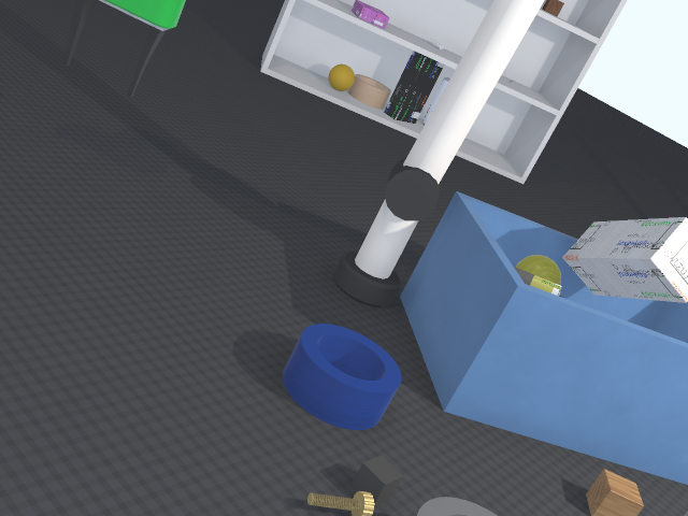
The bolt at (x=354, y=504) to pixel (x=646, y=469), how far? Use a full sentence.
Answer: The 3D distance between the bolt at (x=354, y=504) and pixel (x=646, y=469) comes to 0.480 metres.
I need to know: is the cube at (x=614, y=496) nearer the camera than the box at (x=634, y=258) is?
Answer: Yes
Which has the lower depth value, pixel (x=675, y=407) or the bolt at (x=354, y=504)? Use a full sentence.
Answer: Between pixel (x=675, y=407) and the bolt at (x=354, y=504), the one more in the foreground is the bolt at (x=354, y=504).
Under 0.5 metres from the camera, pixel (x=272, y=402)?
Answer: No
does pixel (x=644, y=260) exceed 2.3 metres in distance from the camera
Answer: No
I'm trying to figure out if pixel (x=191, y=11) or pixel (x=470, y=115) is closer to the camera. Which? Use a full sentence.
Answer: Between pixel (x=470, y=115) and pixel (x=191, y=11), the nearer to the camera turns out to be pixel (x=470, y=115).
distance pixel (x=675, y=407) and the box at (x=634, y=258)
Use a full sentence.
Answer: Pixel (x=675, y=407) and the box at (x=634, y=258) are 0.180 metres apart.
